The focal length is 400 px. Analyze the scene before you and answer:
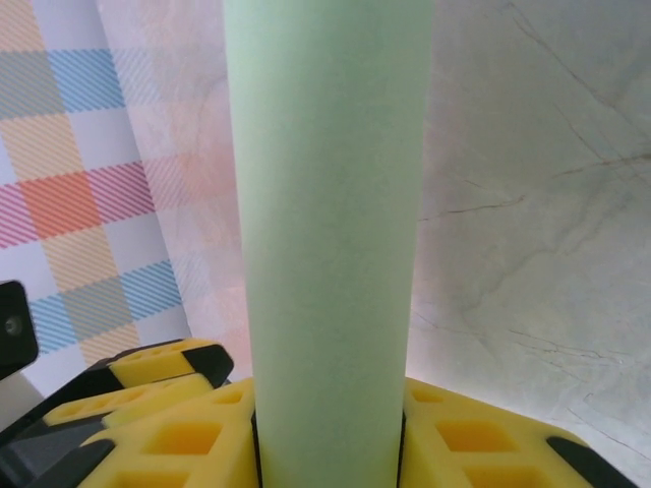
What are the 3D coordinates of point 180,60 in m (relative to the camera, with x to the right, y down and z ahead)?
(-0.123, -0.162, 0.348)

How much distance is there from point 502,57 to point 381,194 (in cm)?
9.3

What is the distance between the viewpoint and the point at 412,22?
2.18 inches

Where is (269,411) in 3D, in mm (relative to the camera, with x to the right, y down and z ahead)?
(-10, 31, 74)

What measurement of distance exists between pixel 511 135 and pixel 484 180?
0.059 feet

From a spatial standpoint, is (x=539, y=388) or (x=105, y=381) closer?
(x=539, y=388)

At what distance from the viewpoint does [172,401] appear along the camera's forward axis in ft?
0.515

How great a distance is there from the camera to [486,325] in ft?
0.520

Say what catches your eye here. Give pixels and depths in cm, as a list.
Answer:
- paper [326, 204]: 5.9 cm

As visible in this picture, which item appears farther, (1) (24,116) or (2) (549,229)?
(1) (24,116)

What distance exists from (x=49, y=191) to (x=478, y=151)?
64.7cm

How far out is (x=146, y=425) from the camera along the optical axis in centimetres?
6.7

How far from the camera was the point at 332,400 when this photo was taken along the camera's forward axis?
0.069 metres

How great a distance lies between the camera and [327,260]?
0.062m

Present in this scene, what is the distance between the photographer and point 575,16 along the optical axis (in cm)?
10.4

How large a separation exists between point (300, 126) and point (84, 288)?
2.271 ft

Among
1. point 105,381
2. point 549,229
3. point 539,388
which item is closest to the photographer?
point 549,229

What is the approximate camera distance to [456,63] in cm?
13.6
